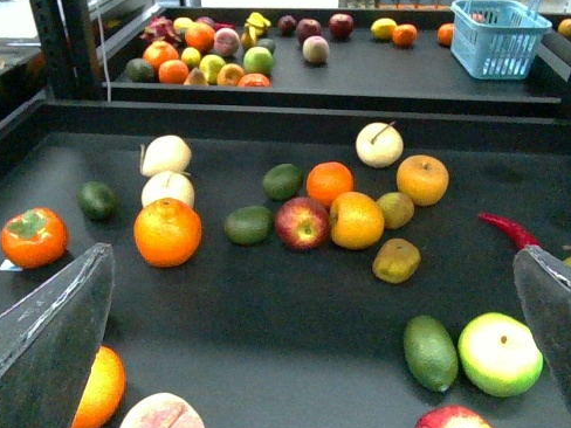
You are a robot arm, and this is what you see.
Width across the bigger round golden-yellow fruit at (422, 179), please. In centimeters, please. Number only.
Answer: 8.5
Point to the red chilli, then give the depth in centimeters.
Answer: (507, 227), 73.0 cm
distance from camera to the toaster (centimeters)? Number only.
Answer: not in this picture
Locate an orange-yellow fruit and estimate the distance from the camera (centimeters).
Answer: (357, 219), 69.0 cm
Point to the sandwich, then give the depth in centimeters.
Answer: not in this picture
